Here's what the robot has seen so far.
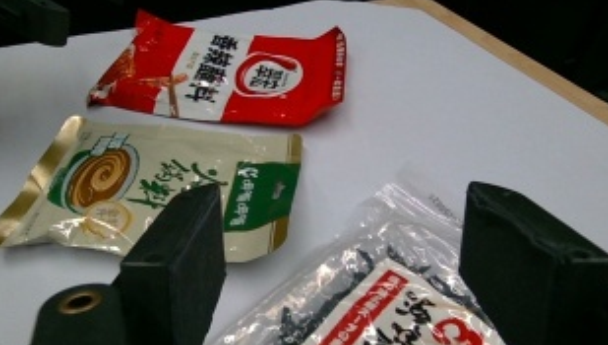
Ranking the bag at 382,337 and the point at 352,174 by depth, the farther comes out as the point at 352,174.
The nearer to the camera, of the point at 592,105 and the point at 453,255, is the point at 453,255.
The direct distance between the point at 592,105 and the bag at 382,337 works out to 0.385 m.
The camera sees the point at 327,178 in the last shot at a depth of 0.320 m.
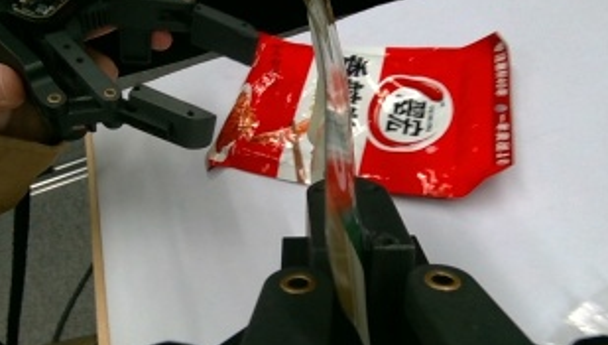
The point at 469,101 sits 0.319 m from the camera.
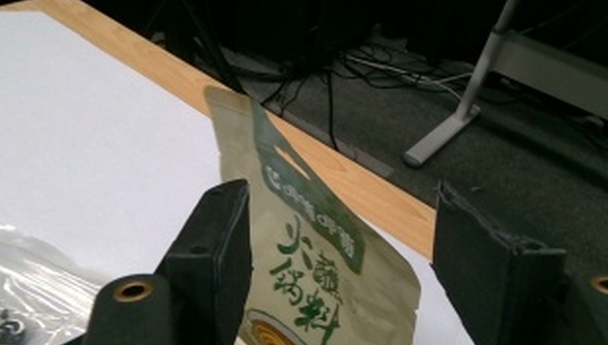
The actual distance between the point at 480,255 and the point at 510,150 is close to 1.732 m.
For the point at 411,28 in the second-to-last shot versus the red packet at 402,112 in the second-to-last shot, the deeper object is the point at 411,28 in the second-to-last shot.
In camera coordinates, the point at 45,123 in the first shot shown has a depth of 0.345 m.
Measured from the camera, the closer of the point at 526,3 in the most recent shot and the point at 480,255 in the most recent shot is the point at 480,255 in the most recent shot.
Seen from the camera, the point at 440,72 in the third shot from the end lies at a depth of 0.448 m.
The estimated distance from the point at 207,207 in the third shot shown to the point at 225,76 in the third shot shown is 1.583 m.
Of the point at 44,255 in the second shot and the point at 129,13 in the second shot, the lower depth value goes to the point at 129,13 in the second shot.
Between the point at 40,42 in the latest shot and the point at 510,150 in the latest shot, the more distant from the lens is the point at 510,150 in the latest shot.
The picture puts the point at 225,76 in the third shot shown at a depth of 1.602 m.
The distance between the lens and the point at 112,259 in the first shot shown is 0.256 m.
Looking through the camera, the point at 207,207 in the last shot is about 0.087 m away.
